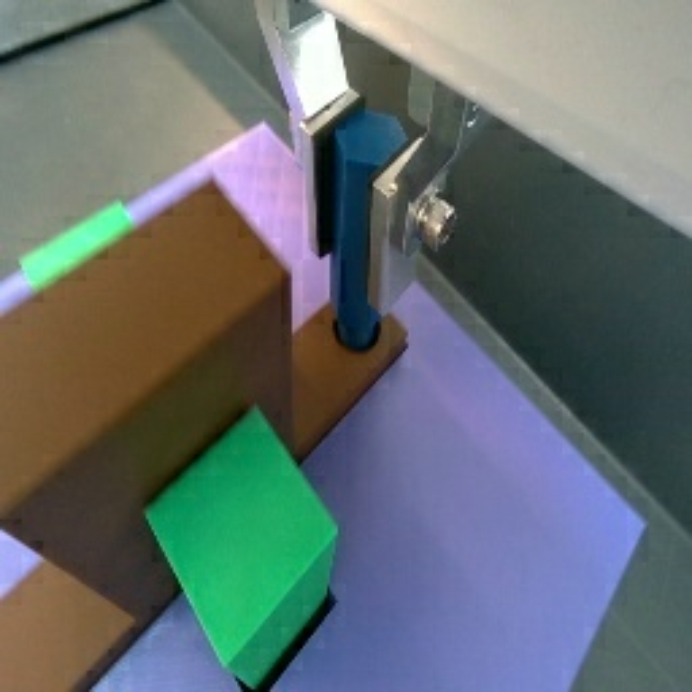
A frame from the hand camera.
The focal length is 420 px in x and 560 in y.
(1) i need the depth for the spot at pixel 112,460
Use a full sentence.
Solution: The spot at pixel 112,460 has a depth from the camera of 0.078 meters.
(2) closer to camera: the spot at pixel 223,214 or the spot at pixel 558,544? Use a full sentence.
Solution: Comparing the spot at pixel 223,214 with the spot at pixel 558,544, the nearer to the camera is the spot at pixel 223,214.
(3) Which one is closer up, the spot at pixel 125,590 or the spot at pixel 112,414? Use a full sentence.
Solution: Of the spot at pixel 125,590 and the spot at pixel 112,414, the one in front from the camera's view is the spot at pixel 112,414.
